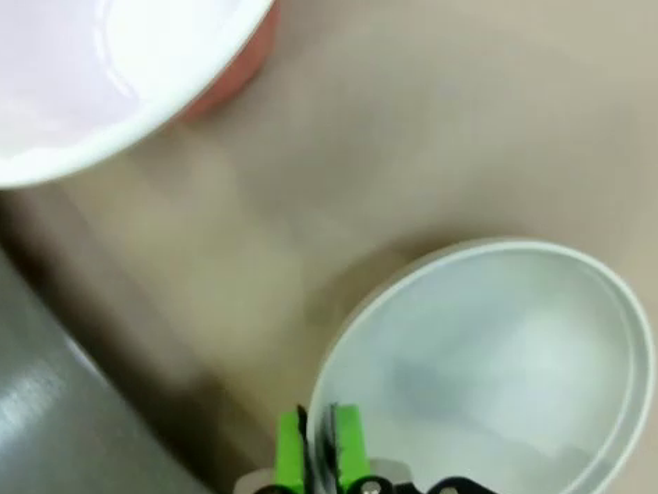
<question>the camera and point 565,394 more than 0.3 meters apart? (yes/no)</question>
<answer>no</answer>
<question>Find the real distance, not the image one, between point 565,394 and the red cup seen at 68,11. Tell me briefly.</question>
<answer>About 0.205 meters apart.</answer>
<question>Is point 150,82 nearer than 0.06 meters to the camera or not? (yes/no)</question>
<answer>no</answer>
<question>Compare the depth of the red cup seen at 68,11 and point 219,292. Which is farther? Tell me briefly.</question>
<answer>Probably point 219,292.</answer>
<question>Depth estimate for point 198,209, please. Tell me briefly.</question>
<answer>Looks like 0.168 meters.</answer>
